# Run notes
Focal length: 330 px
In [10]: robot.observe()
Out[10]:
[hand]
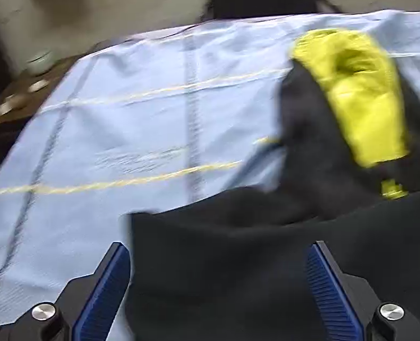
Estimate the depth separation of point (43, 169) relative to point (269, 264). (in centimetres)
13.3 centimeters
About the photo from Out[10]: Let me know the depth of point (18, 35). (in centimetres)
125.3 centimeters
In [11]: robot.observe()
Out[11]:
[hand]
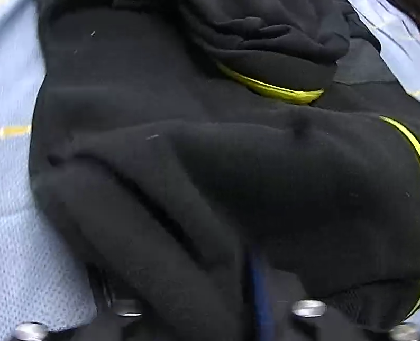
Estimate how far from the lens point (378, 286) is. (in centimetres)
13.3 centimeters
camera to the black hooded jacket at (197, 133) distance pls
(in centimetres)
10.8 centimeters
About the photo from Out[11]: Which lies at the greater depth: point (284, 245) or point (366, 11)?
point (366, 11)
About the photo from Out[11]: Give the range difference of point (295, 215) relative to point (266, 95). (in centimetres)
-8.2 centimeters
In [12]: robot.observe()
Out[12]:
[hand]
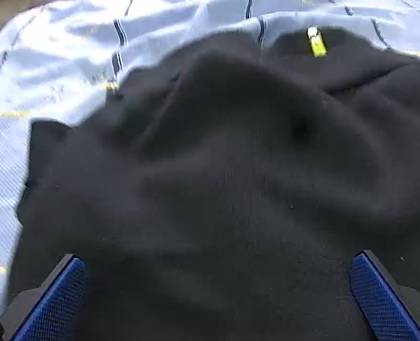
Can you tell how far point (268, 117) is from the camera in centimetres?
15.2 centimeters
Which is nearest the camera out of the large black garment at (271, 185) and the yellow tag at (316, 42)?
the large black garment
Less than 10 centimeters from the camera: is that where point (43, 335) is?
yes
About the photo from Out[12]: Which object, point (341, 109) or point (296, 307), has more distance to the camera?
point (341, 109)
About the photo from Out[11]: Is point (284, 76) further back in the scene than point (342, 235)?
yes
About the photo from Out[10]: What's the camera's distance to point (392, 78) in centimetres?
27.1 centimeters
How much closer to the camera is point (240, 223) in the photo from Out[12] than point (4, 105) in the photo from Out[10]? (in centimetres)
99.1 centimeters
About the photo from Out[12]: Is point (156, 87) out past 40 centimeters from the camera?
no
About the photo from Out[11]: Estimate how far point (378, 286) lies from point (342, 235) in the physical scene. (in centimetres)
3.7 centimeters
